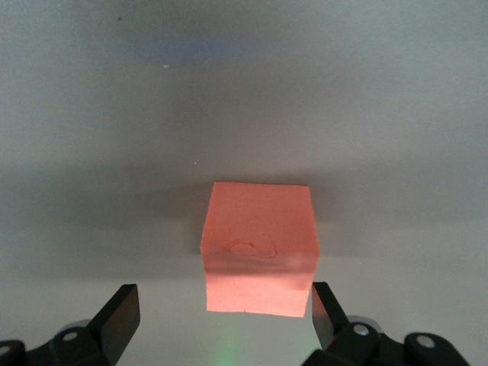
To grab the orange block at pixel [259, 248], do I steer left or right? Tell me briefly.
right

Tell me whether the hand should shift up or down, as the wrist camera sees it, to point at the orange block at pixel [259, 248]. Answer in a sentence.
Shift up, then it points at the orange block at pixel [259, 248].

